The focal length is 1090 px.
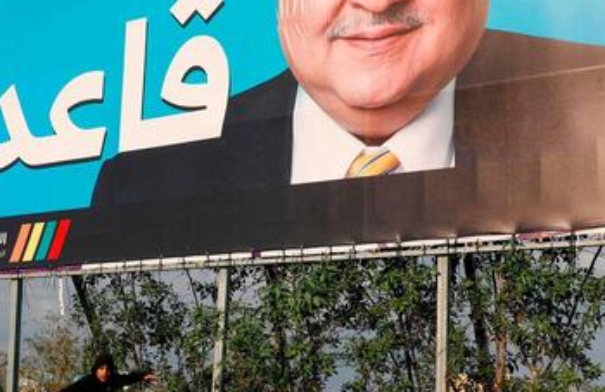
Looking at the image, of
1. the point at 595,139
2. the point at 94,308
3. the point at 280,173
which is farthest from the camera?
the point at 94,308

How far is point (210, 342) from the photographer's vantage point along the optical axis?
12952mm

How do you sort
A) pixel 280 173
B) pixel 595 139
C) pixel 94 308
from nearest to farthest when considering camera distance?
pixel 595 139 → pixel 280 173 → pixel 94 308

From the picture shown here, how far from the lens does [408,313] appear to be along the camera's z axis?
11.5 m

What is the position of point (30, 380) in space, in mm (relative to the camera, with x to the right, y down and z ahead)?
(-4205, 2856, 16664)

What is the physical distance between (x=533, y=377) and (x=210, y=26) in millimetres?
5738

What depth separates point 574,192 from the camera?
33.5ft

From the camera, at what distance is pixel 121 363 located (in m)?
14.1

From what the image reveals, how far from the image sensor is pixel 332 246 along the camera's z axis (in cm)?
1171

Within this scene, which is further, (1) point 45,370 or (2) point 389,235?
(1) point 45,370

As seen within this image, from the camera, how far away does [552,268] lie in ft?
34.8

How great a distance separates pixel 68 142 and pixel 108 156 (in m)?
0.76

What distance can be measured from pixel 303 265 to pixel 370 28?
2720mm

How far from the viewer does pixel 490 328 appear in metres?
10.9

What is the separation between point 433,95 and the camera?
11.5 meters

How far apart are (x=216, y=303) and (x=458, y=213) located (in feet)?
11.4

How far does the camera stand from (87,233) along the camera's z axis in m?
14.0

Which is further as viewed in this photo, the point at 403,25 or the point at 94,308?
the point at 94,308

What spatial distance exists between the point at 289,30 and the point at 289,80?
1.91 ft

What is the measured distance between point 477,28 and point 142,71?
4.68 metres

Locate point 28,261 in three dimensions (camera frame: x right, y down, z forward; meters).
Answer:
(-3.69, 0.89, 14.57)

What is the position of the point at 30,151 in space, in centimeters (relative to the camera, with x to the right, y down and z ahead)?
(-375, -62, 1489)

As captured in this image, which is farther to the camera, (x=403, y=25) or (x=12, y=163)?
(x=12, y=163)
